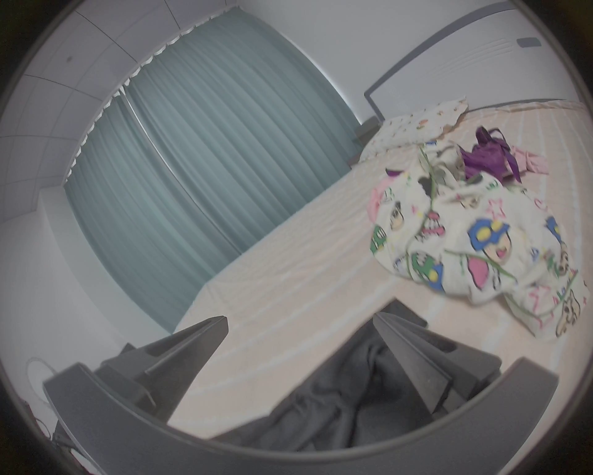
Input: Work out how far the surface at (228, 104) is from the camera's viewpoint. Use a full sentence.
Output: The z-distance from the camera to the surface at (228, 104) is 1.11 meters.
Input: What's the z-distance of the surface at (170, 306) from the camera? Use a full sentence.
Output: In camera coordinates, the surface at (170, 306) has a depth of 1.54 meters.
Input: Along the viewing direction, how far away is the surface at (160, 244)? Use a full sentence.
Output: The surface at (160, 244) has a depth from the camera of 1.34 meters.
